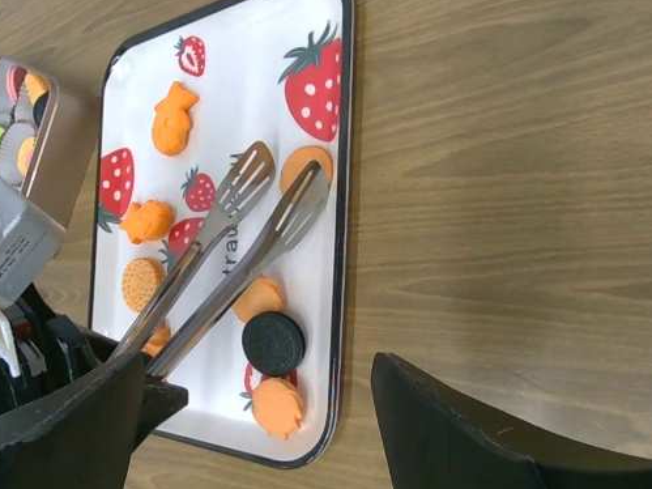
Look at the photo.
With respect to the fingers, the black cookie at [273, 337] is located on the right.
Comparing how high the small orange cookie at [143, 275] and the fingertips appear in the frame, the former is higher.
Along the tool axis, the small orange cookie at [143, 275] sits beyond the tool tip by 209 millimeters.
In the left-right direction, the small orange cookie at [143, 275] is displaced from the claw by 99 millimeters left.
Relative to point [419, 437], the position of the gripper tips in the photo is higher.
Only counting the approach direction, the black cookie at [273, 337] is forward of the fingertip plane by 113 millimeters.
